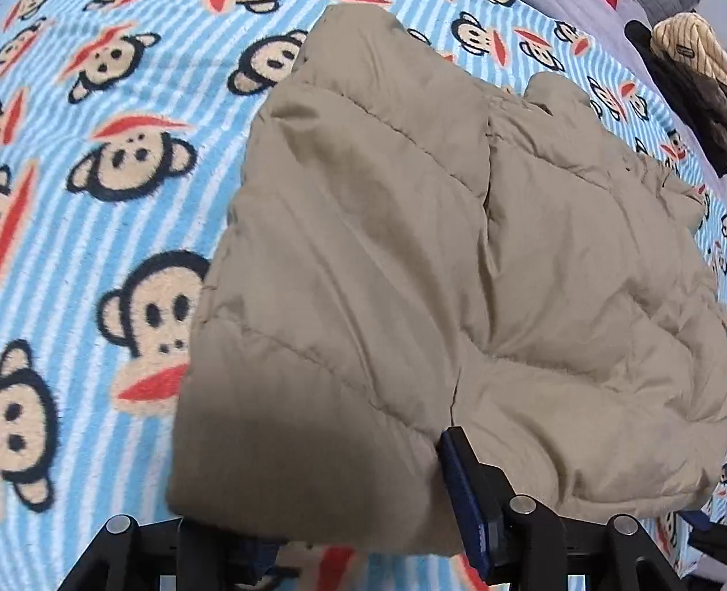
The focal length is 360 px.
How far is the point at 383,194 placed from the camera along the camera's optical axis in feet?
0.516

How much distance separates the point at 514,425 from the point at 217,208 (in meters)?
0.195

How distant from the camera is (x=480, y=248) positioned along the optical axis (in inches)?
7.03

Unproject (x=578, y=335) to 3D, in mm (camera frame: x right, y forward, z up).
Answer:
(131, 189, -21)

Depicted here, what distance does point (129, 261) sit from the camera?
0.495ft

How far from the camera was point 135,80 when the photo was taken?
17.1cm

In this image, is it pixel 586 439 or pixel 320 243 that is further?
pixel 586 439

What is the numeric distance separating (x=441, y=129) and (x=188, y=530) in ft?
0.702

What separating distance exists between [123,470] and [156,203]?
5.37 inches

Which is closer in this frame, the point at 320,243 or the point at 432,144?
the point at 320,243

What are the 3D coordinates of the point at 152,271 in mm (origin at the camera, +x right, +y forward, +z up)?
(-104, 154, 15)

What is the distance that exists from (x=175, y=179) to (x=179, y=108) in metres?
0.057

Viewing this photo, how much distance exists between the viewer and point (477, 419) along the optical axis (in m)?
0.164

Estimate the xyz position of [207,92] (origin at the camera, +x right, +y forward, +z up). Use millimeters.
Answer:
(-99, 186, 133)

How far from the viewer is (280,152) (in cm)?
15.7

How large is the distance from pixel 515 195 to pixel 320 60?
0.467ft

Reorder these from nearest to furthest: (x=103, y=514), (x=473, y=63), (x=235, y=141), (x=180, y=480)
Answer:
1. (x=180, y=480)
2. (x=103, y=514)
3. (x=235, y=141)
4. (x=473, y=63)

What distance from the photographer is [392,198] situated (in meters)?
0.157

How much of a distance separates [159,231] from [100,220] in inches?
1.46

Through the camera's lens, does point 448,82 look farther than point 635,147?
No

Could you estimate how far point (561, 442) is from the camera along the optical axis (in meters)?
0.166

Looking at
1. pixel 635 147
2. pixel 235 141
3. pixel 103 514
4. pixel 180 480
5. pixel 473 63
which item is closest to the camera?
pixel 180 480

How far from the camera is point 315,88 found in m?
0.174
